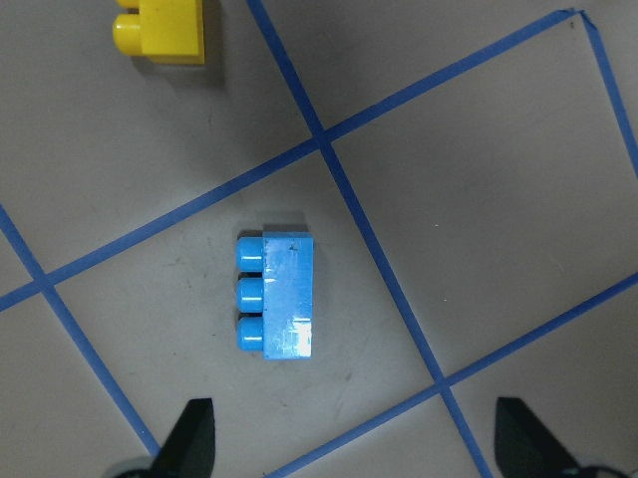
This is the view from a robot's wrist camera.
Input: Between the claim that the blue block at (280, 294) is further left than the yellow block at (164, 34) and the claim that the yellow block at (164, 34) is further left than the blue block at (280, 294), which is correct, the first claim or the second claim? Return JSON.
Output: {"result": "the second claim"}
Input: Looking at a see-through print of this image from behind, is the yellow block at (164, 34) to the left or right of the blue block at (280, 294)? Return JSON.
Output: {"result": "right"}
